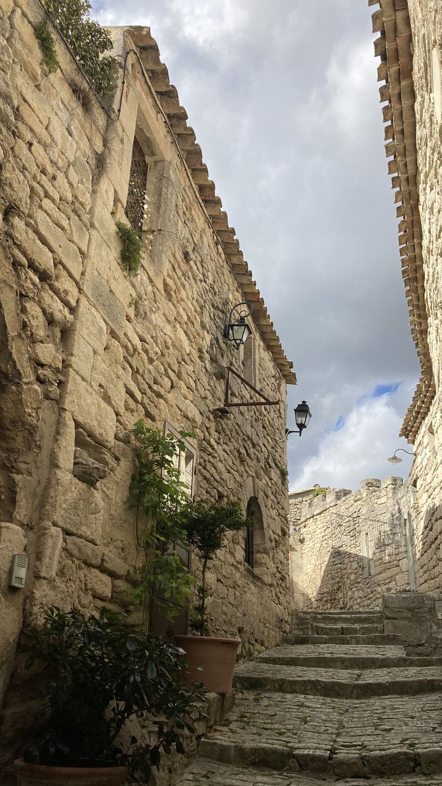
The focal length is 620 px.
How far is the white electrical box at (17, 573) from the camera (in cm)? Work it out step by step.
Endpoints: (20, 554), (16, 589)
True span: about 18.4 cm
Apparent span = sqrt((20 - 16)^2 + (589 - 554)^2) = 35 px
Depth = focal length * true span / apparent span = 620 * 18.4 / 35 = 325.9 cm
